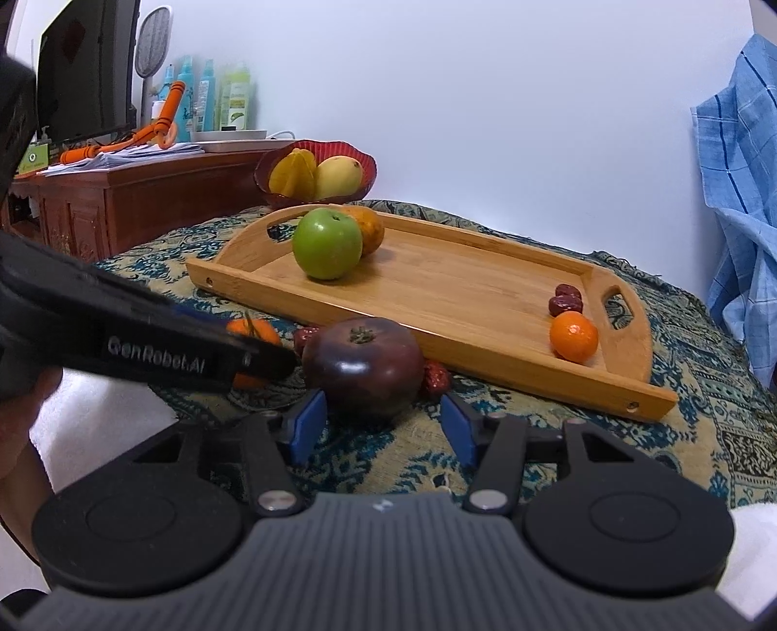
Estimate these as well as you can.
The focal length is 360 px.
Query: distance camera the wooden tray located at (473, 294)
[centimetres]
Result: I'd say 31.4 centimetres.
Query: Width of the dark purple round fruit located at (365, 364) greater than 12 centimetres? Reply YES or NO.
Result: NO
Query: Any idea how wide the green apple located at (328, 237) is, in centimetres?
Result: I'd say 5.8 centimetres.
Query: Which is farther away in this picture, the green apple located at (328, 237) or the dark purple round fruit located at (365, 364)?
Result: My answer is the green apple.
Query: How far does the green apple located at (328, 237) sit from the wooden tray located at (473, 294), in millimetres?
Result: approx 135 millimetres
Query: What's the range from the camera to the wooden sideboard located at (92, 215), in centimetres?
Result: Approximately 43.5 centimetres.
